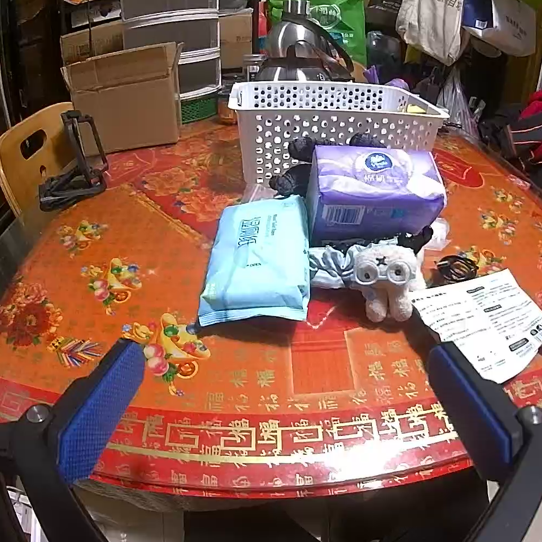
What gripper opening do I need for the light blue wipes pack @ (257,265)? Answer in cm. 8.6 centimeters.
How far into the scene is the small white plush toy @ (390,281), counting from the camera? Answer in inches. 10.0 inches.
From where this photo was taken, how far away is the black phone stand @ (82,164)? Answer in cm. 41.8 centimeters.
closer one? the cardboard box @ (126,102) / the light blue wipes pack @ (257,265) The light blue wipes pack.
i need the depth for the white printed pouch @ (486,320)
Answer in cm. 25.4 centimeters.
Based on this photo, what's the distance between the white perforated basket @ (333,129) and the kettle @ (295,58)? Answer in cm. 26.9 centimeters.
